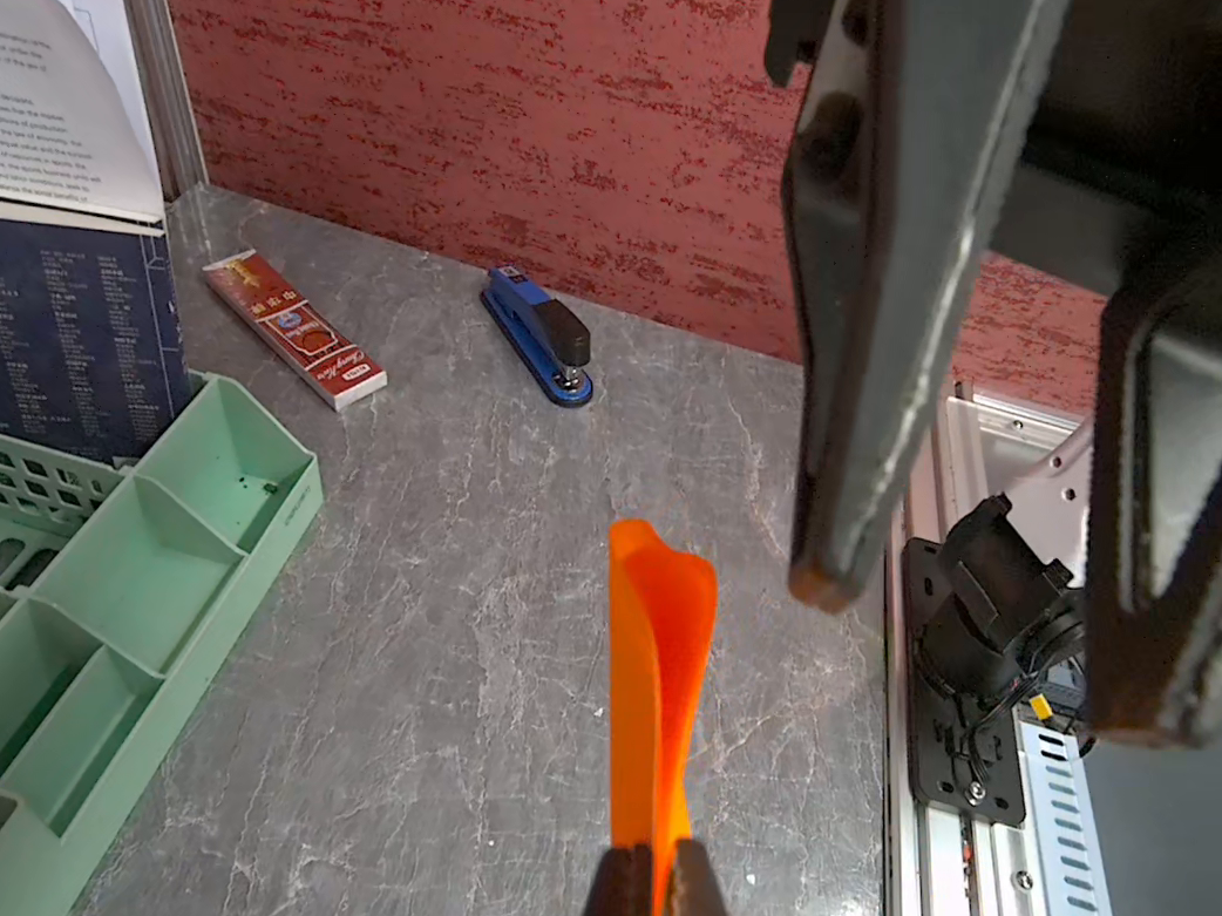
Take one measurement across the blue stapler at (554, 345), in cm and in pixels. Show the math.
Real size ≈ 14.9 cm
Opposite edges: (500, 267), (592, 398)
Apparent size = sqrt((592 - 500)^2 + (398 - 267)^2) = 160 px
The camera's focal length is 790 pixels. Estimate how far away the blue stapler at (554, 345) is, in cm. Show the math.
Depth = focal length * real size / apparent size = 790 * 14.9 / 160 = 73.6 cm
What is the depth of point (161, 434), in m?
0.503
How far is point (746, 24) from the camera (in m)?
0.623
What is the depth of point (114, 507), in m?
0.436
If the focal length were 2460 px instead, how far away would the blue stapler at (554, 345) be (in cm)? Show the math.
Depth = focal length * real size / apparent size = 2460 * 14.9 / 160 = 229.1 cm
